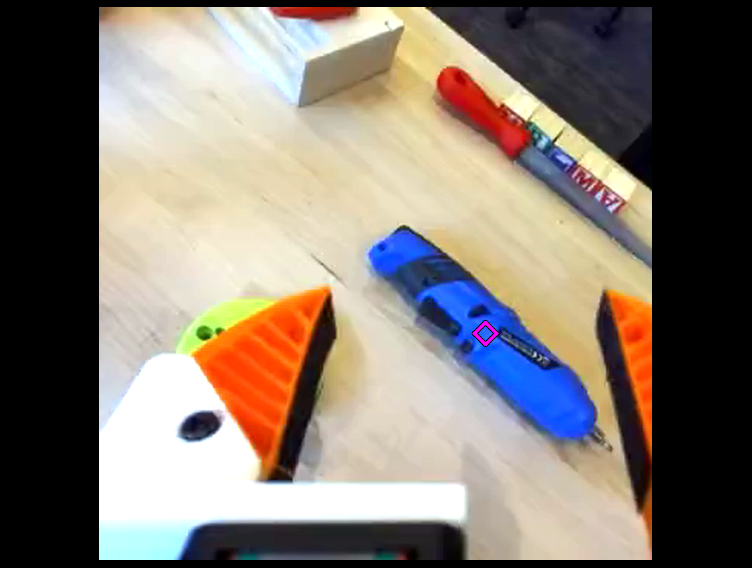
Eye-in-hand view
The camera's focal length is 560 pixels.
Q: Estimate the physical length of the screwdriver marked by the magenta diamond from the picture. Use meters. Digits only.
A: 0.226
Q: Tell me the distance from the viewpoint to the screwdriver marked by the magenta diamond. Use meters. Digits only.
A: 0.398
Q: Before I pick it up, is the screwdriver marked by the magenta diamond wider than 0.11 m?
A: no
